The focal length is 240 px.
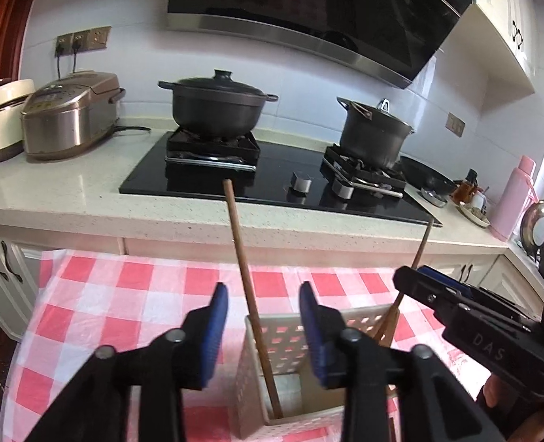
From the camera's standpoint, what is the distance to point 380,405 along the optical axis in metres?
0.05

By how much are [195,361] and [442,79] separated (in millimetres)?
1406

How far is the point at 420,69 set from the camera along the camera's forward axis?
26.67 inches

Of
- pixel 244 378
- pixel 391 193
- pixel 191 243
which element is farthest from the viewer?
pixel 391 193

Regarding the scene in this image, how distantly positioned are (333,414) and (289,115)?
91.7cm

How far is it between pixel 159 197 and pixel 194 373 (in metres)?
0.37

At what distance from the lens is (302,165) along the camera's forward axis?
2.224 feet

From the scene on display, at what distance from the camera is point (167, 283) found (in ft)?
1.16

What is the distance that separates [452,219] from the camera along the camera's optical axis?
692 millimetres

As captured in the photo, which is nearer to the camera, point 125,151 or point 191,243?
point 191,243

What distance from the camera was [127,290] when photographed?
31.7cm

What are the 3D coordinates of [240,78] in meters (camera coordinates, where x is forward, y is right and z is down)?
(0.756, -0.108, -0.506)

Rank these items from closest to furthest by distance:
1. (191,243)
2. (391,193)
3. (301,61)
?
1. (191,243)
2. (391,193)
3. (301,61)

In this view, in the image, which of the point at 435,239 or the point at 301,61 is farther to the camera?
the point at 301,61

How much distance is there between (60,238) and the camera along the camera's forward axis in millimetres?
320

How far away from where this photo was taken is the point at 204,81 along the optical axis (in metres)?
0.47

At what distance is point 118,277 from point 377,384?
1.296 ft

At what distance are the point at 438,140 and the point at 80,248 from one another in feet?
4.91

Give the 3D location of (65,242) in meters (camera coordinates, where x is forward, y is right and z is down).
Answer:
(0.327, -0.379, 0.036)

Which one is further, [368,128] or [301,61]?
[301,61]

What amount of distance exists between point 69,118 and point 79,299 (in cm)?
42.6

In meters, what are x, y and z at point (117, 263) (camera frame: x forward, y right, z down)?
(0.355, -0.266, 0.071)

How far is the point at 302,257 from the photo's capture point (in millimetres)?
444
